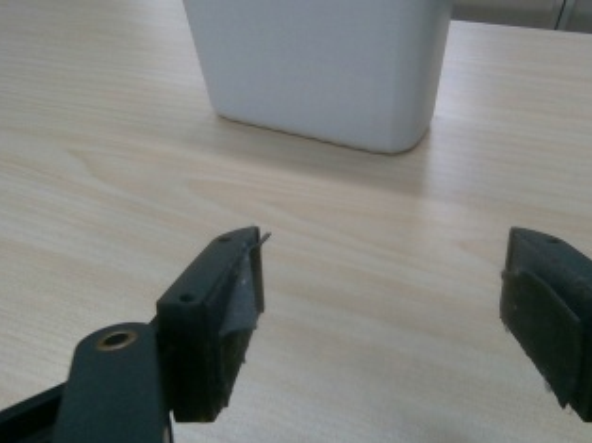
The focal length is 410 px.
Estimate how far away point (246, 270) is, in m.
0.087
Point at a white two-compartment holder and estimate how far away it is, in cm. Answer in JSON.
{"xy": [323, 66], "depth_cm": 22.1}
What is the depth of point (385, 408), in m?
0.135
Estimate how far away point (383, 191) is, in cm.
21.9
